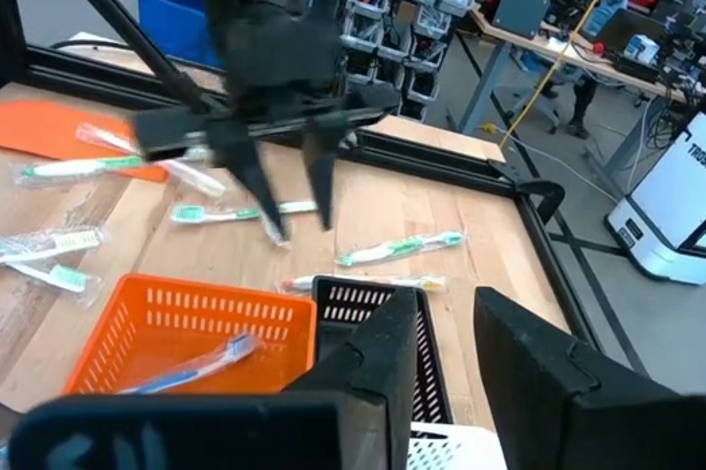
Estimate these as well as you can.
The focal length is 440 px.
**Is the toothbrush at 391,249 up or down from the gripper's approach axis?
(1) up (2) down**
(2) down

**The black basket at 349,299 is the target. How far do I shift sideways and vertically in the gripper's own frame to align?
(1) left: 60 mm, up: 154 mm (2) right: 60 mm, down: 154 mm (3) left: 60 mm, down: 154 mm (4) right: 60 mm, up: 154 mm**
(3) left: 60 mm, down: 154 mm

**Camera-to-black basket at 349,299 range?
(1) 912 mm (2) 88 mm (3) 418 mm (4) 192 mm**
(3) 418 mm

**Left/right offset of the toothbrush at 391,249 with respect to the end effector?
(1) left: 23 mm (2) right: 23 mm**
(1) left: 23 mm

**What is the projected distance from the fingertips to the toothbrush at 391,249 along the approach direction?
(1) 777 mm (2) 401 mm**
(2) 401 mm

